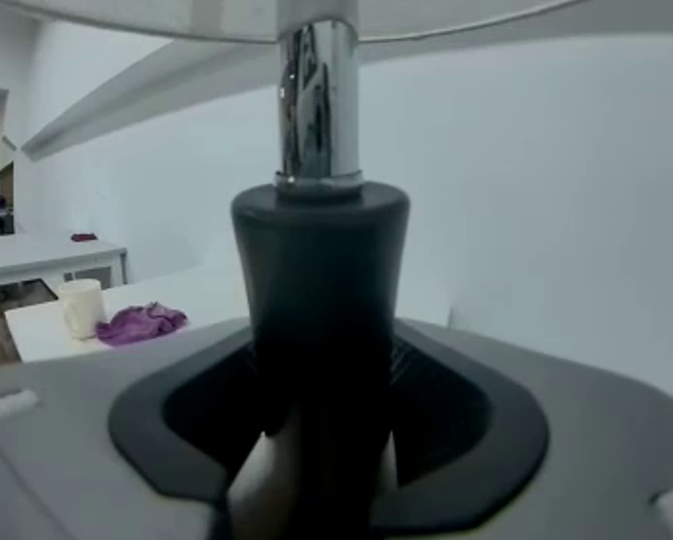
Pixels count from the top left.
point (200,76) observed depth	30.3 inches
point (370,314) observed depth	3.2 inches
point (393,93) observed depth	20.7 inches
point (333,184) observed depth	2.7 inches
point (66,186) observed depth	60.0 inches
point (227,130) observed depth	30.2 inches
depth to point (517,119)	17.4 inches
